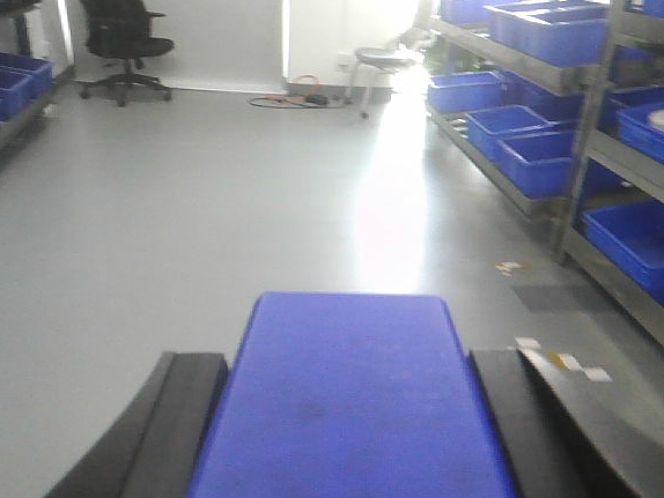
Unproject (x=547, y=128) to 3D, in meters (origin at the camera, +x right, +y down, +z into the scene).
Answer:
(1.011, -0.565, 2.651)

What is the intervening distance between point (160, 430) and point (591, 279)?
237.6cm

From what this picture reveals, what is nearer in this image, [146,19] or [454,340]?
[454,340]

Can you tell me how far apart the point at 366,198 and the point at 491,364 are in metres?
2.730

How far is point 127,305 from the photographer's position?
1.940 metres

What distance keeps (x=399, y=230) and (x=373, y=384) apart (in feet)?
8.053

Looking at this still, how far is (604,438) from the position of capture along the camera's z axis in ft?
0.295

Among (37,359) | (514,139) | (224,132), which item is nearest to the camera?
(37,359)

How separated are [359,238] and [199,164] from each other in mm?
1143

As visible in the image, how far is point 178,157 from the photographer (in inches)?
125.31

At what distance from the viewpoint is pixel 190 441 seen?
9.7 centimetres

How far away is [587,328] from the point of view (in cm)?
193.4

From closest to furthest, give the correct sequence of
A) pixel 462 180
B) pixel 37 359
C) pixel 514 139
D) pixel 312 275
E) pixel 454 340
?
1. pixel 454 340
2. pixel 37 359
3. pixel 312 275
4. pixel 514 139
5. pixel 462 180

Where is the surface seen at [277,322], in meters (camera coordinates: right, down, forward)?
(-0.011, 0.014, 0.112)

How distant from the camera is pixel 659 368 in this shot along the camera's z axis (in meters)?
1.736

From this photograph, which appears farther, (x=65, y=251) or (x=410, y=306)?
(x=65, y=251)

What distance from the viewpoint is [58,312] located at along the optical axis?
6.170ft

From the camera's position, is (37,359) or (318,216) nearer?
(37,359)

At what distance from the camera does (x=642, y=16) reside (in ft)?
5.743

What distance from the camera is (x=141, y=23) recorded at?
160.64 inches

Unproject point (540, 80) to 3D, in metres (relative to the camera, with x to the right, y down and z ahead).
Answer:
(0.860, -0.697, 2.327)

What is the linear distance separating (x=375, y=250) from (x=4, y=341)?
1.335 meters

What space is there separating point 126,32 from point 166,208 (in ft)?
6.873
